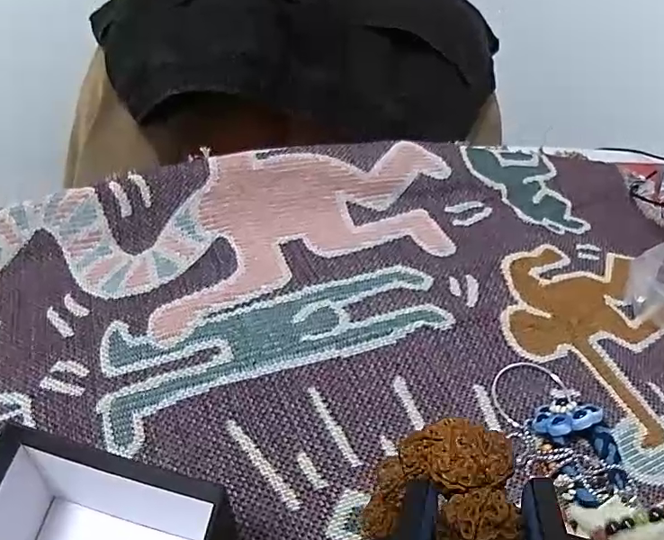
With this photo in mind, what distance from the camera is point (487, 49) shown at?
0.659 metres

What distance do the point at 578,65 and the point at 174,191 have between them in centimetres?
98.6

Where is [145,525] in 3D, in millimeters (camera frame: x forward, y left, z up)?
(219, 89, -107)

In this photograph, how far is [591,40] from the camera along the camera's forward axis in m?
1.008

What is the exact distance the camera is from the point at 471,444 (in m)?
0.137

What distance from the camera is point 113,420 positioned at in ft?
0.888

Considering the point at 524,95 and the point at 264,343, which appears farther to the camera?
the point at 524,95

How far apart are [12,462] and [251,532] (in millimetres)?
113

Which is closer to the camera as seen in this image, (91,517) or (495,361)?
(91,517)

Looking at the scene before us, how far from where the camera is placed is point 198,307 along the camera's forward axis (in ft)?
1.118

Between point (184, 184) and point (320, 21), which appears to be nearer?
point (184, 184)

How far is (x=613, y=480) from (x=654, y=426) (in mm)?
65

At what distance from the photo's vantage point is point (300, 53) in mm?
591

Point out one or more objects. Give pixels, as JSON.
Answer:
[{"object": "brown bead bracelet", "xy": [462, 490]}]

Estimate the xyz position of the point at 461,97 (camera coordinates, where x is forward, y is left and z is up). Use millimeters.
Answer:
(609, -140, 202)

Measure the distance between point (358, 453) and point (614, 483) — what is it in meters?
0.136

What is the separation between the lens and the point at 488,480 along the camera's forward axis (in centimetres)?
12.6

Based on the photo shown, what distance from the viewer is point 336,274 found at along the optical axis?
376 mm
